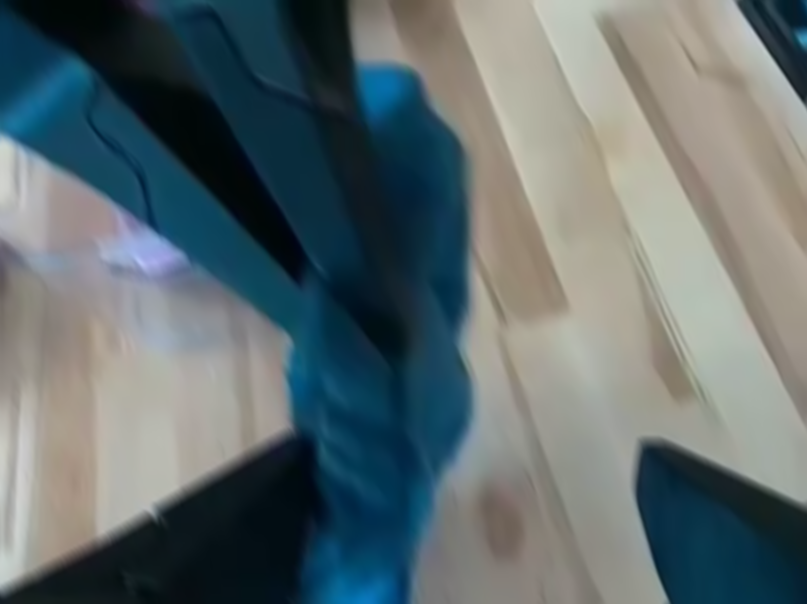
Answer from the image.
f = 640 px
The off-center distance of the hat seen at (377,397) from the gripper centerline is 0.018 m left.
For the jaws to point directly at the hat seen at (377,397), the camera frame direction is up.
